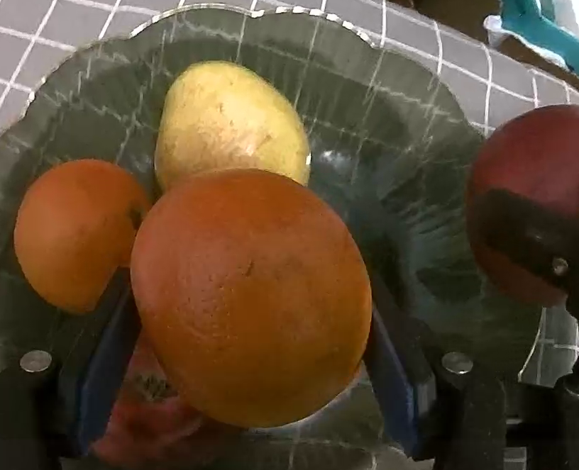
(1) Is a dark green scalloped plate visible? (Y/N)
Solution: Y
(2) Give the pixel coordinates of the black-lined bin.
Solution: no black-lined bin visible
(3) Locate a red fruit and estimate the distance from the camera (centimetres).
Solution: x=148, y=423, 12.0 centimetres
